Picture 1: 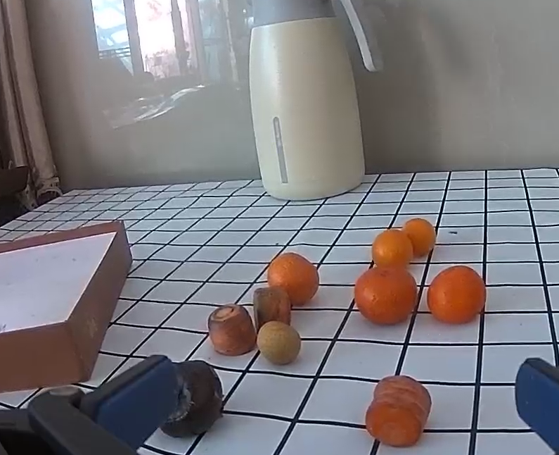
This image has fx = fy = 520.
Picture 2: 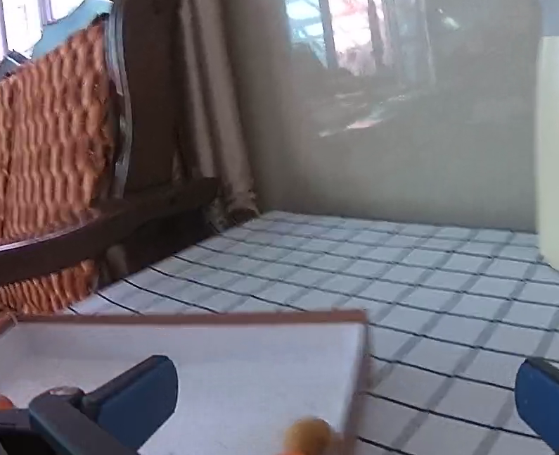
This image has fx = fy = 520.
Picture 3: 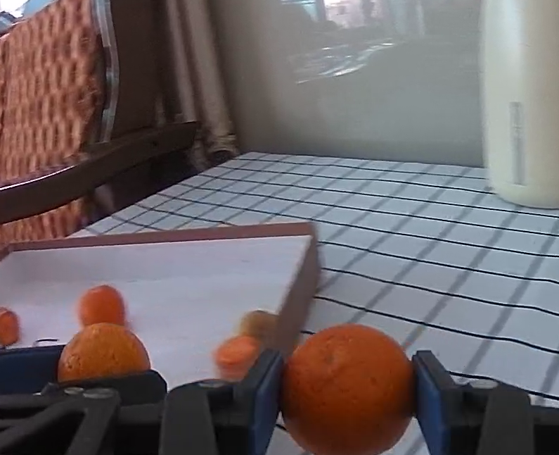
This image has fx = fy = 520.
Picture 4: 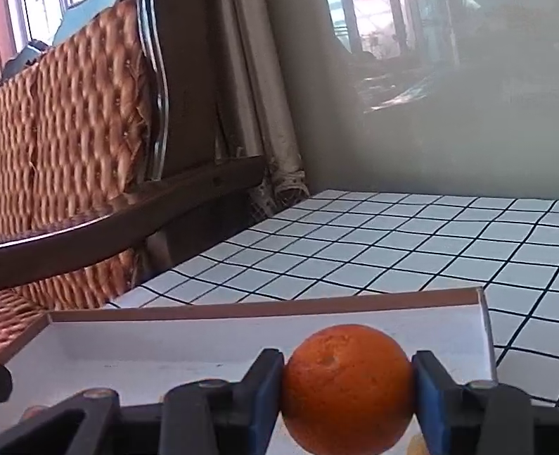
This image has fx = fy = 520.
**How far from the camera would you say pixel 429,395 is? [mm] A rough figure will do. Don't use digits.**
One hundred seven millimetres

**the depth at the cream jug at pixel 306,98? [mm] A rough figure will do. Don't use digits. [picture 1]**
Six hundred two millimetres

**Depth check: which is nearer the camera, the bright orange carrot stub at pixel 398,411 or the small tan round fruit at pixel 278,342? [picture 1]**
The bright orange carrot stub

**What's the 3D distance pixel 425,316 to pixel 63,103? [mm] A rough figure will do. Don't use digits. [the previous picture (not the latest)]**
Seven hundred fifty-three millimetres

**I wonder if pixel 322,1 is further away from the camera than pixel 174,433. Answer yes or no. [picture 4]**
Yes

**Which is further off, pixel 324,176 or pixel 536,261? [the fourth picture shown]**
Pixel 324,176

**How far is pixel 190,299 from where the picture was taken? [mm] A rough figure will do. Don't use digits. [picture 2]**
Five hundred forty-two millimetres

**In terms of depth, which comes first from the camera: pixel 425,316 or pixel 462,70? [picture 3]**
Pixel 425,316

